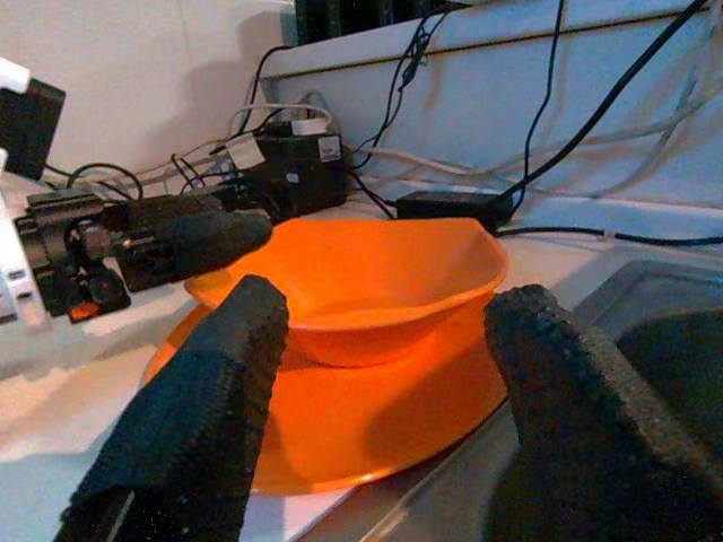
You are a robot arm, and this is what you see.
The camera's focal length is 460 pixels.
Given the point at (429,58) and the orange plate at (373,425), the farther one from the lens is the point at (429,58).
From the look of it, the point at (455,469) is 20.0 centimetres from the camera.
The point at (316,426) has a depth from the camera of 22.6 centimetres.
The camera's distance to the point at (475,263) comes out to 30.2 centimetres.
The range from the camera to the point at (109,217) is 22.9 centimetres.
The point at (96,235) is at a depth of 20.5 centimetres.
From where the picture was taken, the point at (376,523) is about 17.9 centimetres away.
